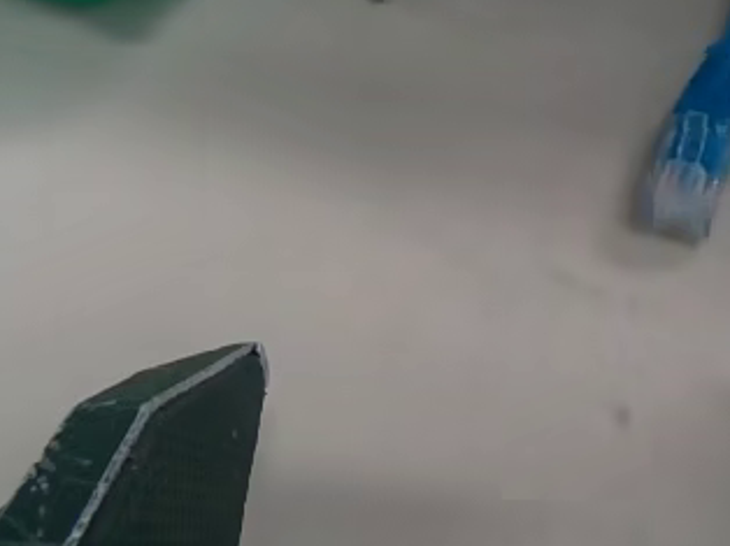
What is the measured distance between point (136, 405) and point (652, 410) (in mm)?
65

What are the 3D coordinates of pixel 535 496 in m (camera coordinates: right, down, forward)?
(0.020, 0.027, 0.107)

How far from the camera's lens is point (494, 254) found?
0.131m

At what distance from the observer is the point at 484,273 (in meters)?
0.129

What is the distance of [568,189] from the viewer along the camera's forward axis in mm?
137

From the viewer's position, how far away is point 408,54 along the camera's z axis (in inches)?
6.29

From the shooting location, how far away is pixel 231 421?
9.2cm

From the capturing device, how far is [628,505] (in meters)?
0.104

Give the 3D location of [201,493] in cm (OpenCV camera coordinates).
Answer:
(-1.4, 2.0, 8.3)

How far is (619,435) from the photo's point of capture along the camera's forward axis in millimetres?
110

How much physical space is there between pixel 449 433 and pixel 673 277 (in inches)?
1.55

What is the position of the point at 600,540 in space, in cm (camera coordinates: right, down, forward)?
(2.7, 3.1, 10.2)

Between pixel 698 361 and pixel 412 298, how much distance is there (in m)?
0.040

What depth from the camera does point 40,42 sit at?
17.3 centimetres

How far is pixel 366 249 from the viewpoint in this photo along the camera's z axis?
134 millimetres
